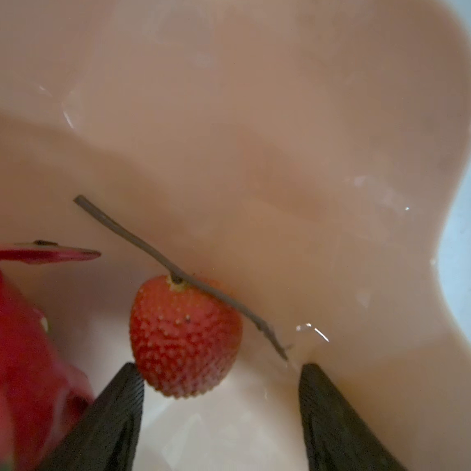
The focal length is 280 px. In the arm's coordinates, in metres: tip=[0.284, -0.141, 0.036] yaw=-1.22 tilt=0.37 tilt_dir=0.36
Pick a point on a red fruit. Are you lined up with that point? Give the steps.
Red fruit: at (186, 328)
Spot straight below the gripper: (222, 377)
Offset right in the image ≈ -0.011 m
Offset up in the image ≈ 0.018 m
Image right, in the arm's axes = (cos(yaw), sin(yaw)) = (cos(-1.22), sin(-1.22)) = (0.344, -0.939)
Image up, in the arm's axes = (-sin(yaw), cos(yaw)) = (0.939, 0.344)
Move = offset right · image right + offset up · image up = -0.011 · (0.344, -0.939) + 0.018 · (0.939, 0.344) = (0.013, 0.017) m
Target = tip + move = (0.284, -0.141) + (0.013, 0.017) = (0.297, -0.124) m
Length of the move = √(0.013² + 0.017²) = 0.021 m
Lined up (within 0.02 m)? 0.021 ≥ 0.02, so no
